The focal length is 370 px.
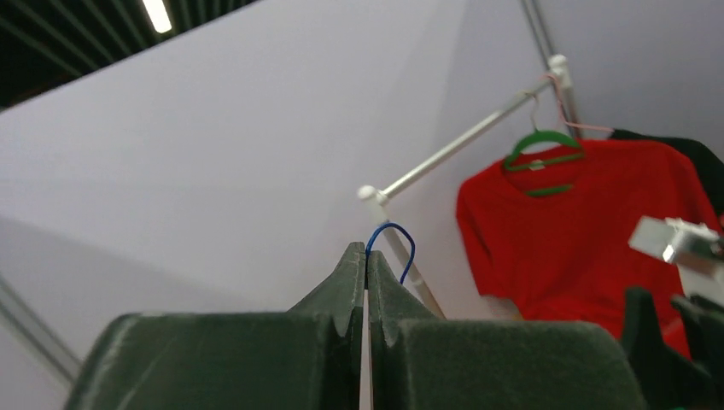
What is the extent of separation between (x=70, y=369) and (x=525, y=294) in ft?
3.044

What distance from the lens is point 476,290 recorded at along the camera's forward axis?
0.932 metres

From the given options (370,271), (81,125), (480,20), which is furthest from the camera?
(480,20)

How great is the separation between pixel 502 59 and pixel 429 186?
37.2 centimetres

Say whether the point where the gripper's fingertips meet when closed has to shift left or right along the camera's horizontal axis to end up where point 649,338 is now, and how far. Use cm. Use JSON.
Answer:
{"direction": "right", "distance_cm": 21.1}

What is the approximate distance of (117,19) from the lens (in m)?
2.742

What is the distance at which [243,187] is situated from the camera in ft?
2.318

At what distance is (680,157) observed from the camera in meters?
0.613

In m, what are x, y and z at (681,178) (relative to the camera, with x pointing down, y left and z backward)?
(-0.051, -0.536, -0.624)

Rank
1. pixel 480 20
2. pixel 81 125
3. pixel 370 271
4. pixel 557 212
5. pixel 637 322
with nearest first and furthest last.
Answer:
pixel 370 271, pixel 637 322, pixel 81 125, pixel 557 212, pixel 480 20

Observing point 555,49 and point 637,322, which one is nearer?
point 637,322

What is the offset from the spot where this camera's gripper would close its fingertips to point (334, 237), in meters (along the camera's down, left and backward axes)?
(0.041, 0.072, -0.633)

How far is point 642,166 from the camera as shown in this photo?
64.6 cm

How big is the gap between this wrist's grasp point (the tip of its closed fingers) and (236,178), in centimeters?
61.0

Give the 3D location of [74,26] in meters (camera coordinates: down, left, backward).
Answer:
(-1.299, 2.089, -2.590)

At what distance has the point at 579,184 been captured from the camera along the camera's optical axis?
2.344ft

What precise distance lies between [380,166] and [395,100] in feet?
0.485

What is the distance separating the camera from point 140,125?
24.90 inches

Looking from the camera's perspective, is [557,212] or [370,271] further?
[557,212]

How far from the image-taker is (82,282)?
2.035 feet

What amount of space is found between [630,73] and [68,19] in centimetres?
329.2

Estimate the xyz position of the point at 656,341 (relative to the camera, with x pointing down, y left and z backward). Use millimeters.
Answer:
(100, -216, -274)

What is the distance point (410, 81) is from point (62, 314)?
78.8cm

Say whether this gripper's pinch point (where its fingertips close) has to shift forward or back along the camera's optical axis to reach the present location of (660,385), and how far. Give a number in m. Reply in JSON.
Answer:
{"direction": "forward", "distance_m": 0.127}

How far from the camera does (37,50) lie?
8.726 feet

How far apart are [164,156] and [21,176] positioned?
20.5 cm
